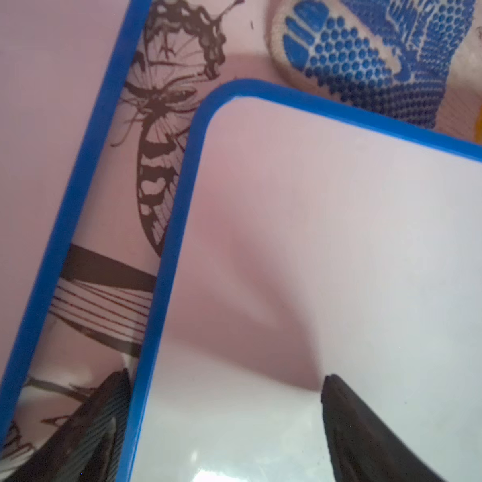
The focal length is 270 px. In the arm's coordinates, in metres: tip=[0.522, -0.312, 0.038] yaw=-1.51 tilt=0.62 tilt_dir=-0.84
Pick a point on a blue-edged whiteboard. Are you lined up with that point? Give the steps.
Blue-edged whiteboard: at (375, 252)
Where the gripper would land if lowered vertically: (223, 384)
Error right in the picture ≈ 0.052 m
Error up in the picture ≈ 0.044 m
Picture right, in the arm's axes = (cos(yaw), sin(yaw)) = (cos(-1.51), sin(-1.51)) = (0.061, -0.998)
Picture up, in the arm's axes = (-sin(yaw), cos(yaw)) = (0.998, 0.061)
Move = error right × picture right + error up × picture up = 0.052 × (0.061, -0.998) + 0.044 × (0.998, 0.061) = (0.047, -0.049) m
New position = tip + move = (0.522, -0.312) + (0.047, -0.049) = (0.569, -0.361) m
Distance to move = √(0.047² + (-0.049)²) = 0.068 m
Lined up (within 0.02 m)? 0.068 ≥ 0.02, so no
